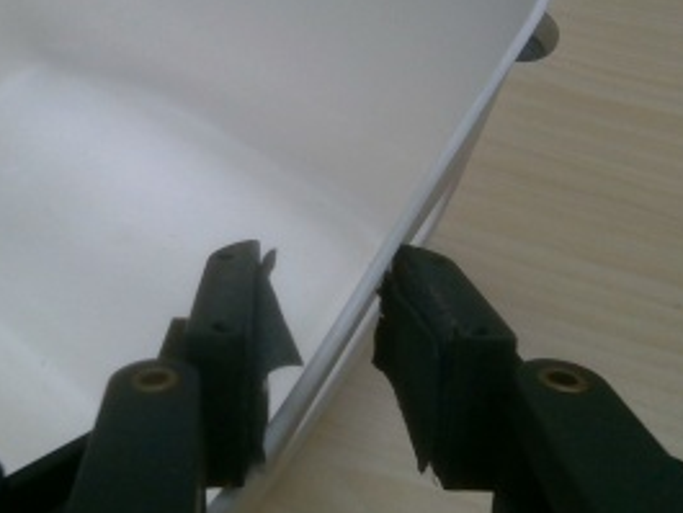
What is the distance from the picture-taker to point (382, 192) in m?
0.25

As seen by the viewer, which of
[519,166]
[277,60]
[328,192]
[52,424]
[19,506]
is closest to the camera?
[19,506]

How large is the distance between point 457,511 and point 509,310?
8.7cm

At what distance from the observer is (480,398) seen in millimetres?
77

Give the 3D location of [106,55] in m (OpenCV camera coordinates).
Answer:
(-0.119, -0.102, 0.270)

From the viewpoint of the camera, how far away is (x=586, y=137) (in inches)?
11.80

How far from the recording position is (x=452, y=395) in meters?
0.08

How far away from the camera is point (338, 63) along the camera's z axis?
0.733ft

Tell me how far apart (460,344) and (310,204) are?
0.19 meters

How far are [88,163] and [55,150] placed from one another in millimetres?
19

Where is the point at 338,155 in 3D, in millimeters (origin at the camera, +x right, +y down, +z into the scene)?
(-2, -44, 249)

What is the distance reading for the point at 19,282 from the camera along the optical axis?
0.772 ft

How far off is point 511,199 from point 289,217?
108 mm

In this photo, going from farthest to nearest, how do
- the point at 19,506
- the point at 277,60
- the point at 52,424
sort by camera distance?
the point at 277,60
the point at 52,424
the point at 19,506

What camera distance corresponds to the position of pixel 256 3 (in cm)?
22.2

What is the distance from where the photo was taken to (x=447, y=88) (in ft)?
0.67

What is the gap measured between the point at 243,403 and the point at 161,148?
0.22m

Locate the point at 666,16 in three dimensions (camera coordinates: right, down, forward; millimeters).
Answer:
(183, -137, 340)

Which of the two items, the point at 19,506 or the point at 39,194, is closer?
the point at 19,506

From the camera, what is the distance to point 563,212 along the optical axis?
28.0 cm

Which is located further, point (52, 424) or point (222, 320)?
point (52, 424)

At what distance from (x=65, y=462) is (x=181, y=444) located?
0.02 metres

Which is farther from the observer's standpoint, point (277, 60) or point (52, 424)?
point (277, 60)
